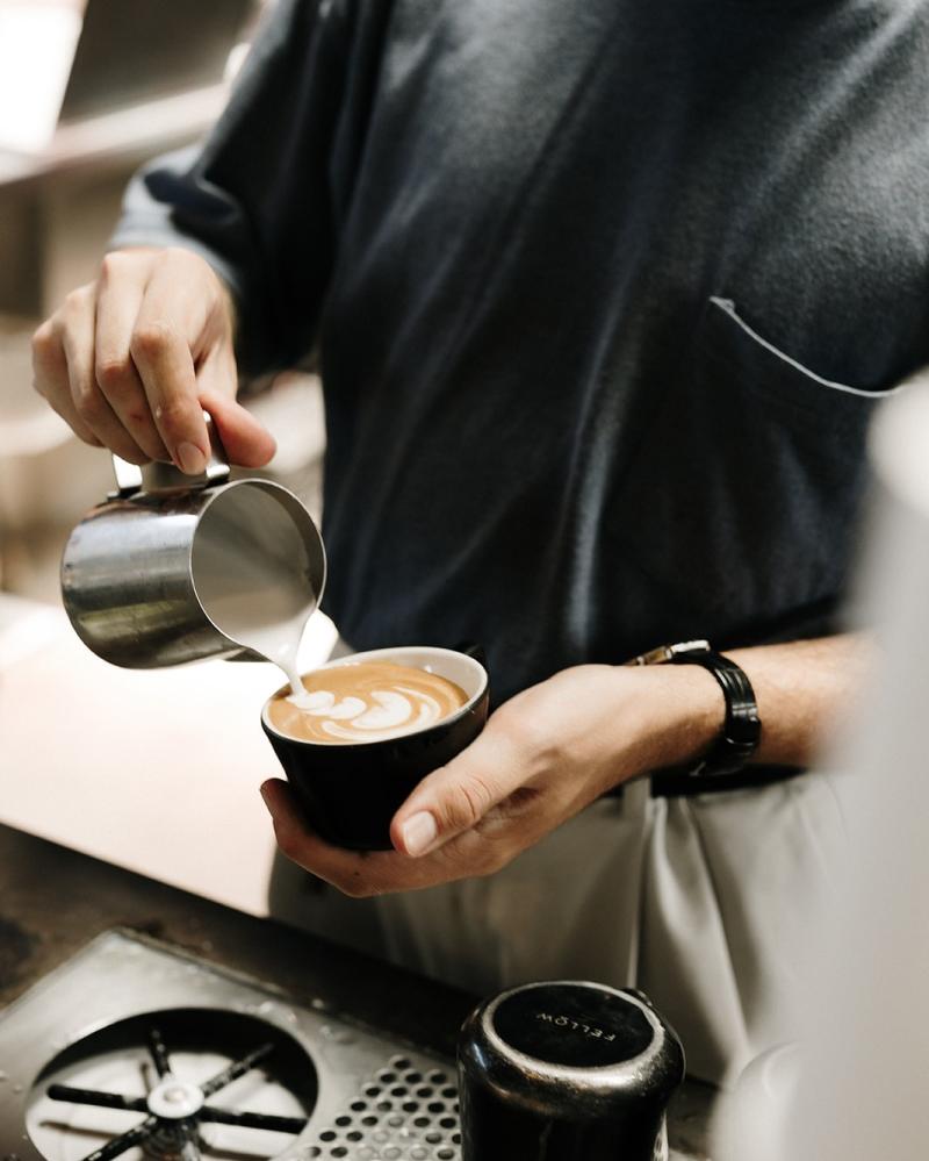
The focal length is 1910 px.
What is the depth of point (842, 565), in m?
0.875
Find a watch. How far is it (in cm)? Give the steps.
Location: (735, 706)
Endpoints: (686, 642), (746, 764)
Size in the image = sqrt((746 - 686)^2 + (764 - 642)^2) = 136 px
Actual size: about 5.8 cm
Depth = focal length * actual size / size in the image = 1910 * 5.8 / 136 = 81.5 cm
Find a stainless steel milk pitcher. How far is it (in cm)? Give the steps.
Location: (189, 565)
Endpoints: (62, 586), (322, 546)
Size in the image = sqrt((322 - 62)^2 + (586 - 546)^2) = 263 px
Actual size: about 10.2 cm
Depth = focal length * actual size / size in the image = 1910 * 10.2 / 263 = 74.1 cm
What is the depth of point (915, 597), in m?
0.360
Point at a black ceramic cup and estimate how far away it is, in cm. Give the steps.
Location: (380, 766)
Endpoints: (305, 817), (482, 666)
Size in the image = sqrt((482 - 305)^2 + (817 - 666)^2) = 233 px
Actual size: about 8.2 cm
Depth = focal length * actual size / size in the image = 1910 * 8.2 / 233 = 67.2 cm
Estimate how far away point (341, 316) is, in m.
0.938
